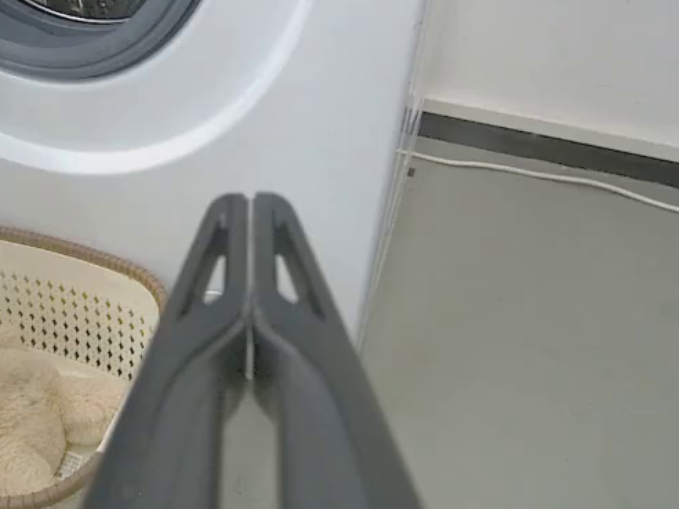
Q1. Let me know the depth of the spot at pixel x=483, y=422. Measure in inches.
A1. 28 in

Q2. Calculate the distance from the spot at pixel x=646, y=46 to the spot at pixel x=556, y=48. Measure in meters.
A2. 0.11 m

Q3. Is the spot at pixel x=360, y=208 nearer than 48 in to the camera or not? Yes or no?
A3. Yes

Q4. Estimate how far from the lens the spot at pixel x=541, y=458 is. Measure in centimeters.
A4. 70 cm

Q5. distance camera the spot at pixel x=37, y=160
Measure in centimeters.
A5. 55 cm

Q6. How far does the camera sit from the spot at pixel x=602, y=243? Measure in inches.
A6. 37 in

